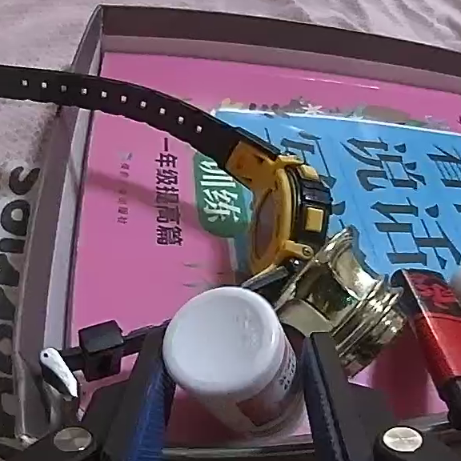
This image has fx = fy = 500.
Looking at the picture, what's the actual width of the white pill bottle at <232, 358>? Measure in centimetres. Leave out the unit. 2.6
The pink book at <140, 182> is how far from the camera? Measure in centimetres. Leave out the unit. 19.9
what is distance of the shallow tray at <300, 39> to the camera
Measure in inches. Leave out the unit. 10.8
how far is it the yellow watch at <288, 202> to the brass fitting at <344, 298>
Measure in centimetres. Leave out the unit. 3.5
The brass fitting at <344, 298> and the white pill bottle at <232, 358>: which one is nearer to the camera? white pill bottle
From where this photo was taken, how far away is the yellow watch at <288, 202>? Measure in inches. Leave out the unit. 6.0
